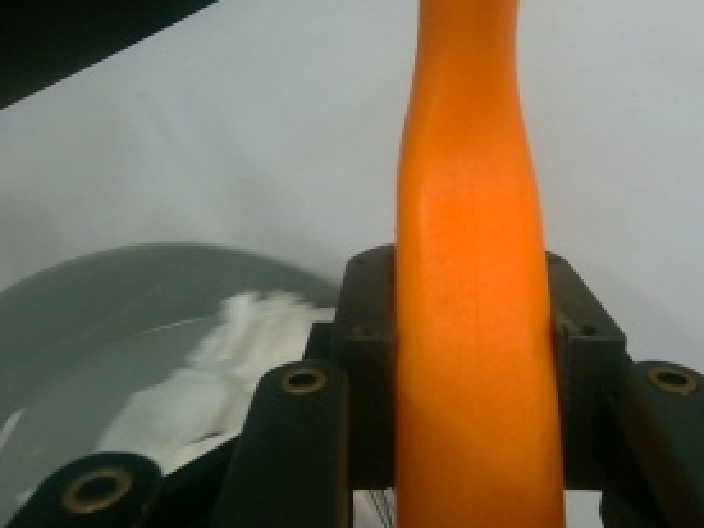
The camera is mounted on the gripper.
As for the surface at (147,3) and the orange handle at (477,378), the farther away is the surface at (147,3).
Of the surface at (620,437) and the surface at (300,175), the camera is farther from the surface at (300,175).
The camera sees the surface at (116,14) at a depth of 369mm.
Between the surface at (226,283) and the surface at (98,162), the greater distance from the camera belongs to the surface at (98,162).
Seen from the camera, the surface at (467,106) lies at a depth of 91mm.
